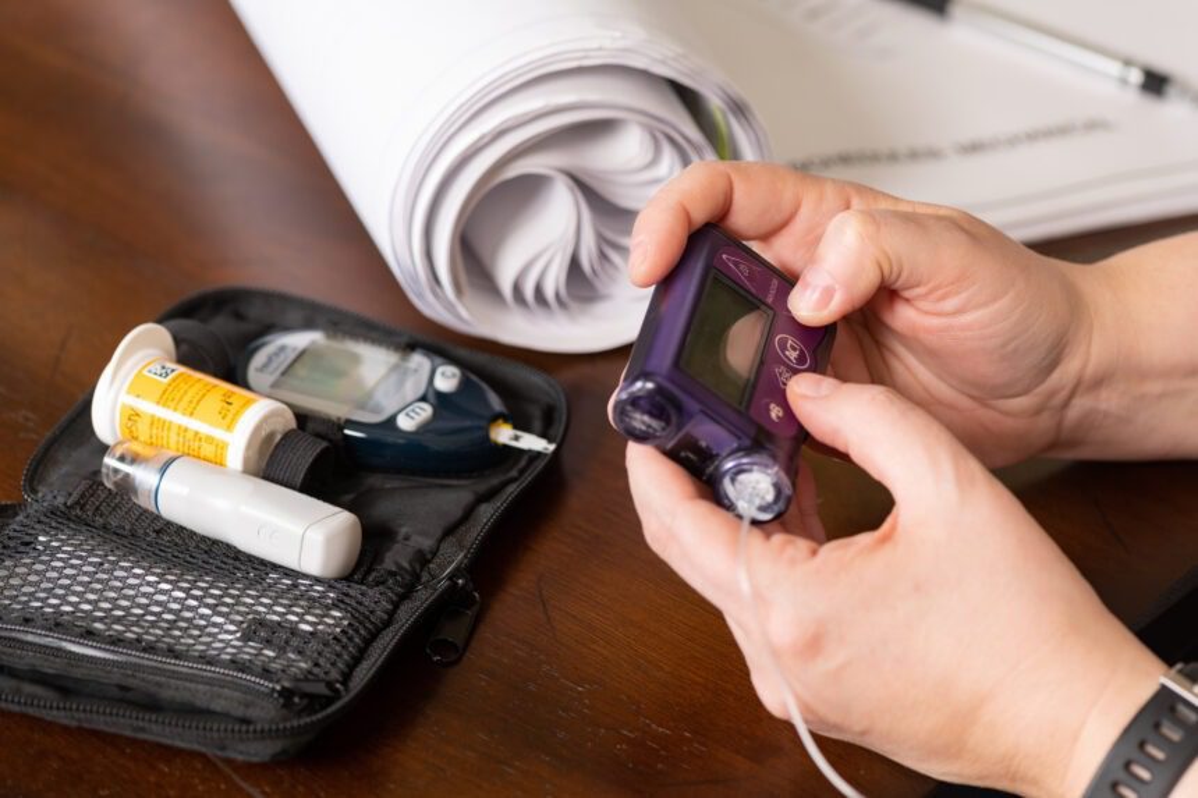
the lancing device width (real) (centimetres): 2
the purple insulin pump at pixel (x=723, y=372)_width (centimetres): 6
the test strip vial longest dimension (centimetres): 6
